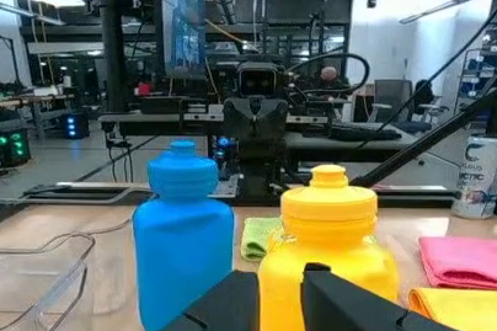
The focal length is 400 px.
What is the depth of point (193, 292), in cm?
31.6
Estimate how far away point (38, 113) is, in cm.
415.4
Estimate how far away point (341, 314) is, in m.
0.072
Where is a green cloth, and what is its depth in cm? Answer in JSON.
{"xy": [258, 225], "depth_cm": 55.6}
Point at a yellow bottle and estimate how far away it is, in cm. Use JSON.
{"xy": [327, 209], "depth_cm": 20.6}
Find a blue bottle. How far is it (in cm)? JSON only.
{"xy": [182, 223], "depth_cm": 30.0}
